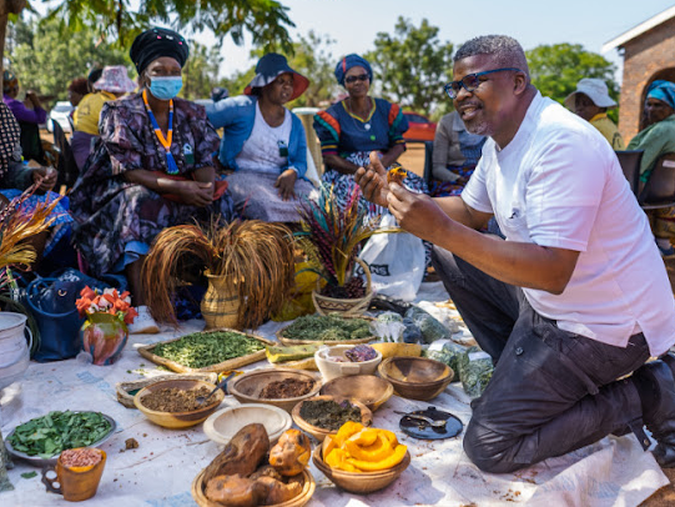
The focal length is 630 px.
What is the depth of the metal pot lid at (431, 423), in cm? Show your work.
Endpoints: (399, 423), (463, 423)
Physical span: about 27.3 cm
Span in the image = 463 - 399 = 64 px
Depth = focal length * physical span / span in the image = 630 * 27.3 / 64 = 268.7 cm
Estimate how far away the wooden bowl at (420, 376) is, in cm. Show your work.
Endpoints: (378, 369), (451, 381)
Physical span: about 35.2 cm
Span in the image = sqrt((451 - 378)^2 + (381 - 369)^2) = 74 px
Depth = focal length * physical span / span in the image = 630 * 35.2 / 74 = 299.7 cm
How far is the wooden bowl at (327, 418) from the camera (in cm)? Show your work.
Endpoints: (298, 427), (365, 405)
Physical span: about 27.7 cm
Span in the image = sqrt((365 - 298)^2 + (427 - 405)^2) = 71 px
Depth = focal length * physical span / span in the image = 630 * 27.7 / 71 = 245.8 cm
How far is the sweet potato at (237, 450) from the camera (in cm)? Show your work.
Endpoints: (256, 422), (204, 484)
Physical span: about 26.2 cm
Span in the image = sqrt((256 - 204)^2 + (484 - 422)^2) = 81 px
Depth = focal length * physical span / span in the image = 630 * 26.2 / 81 = 203.8 cm
